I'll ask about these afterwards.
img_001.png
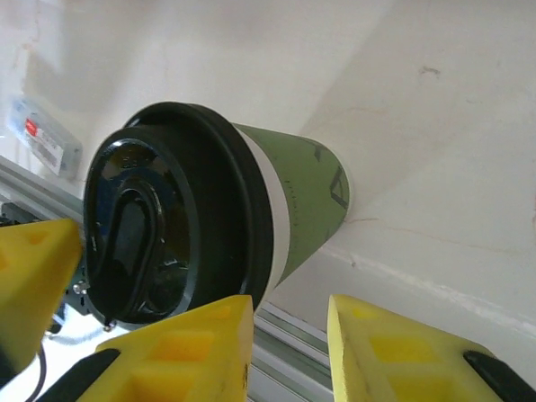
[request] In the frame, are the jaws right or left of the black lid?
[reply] right
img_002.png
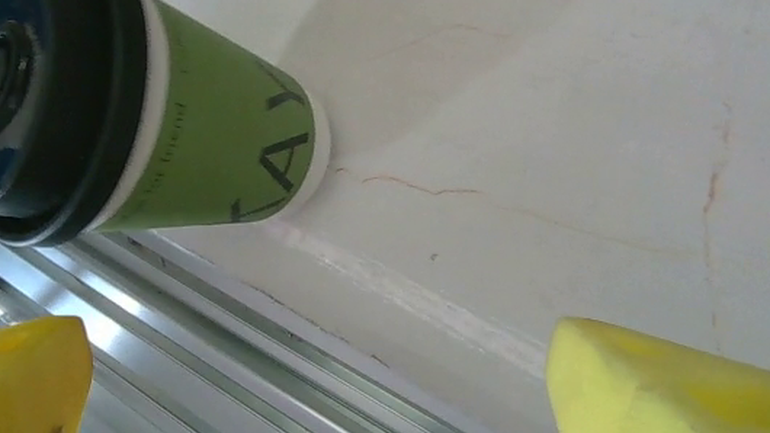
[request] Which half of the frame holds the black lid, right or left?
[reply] left
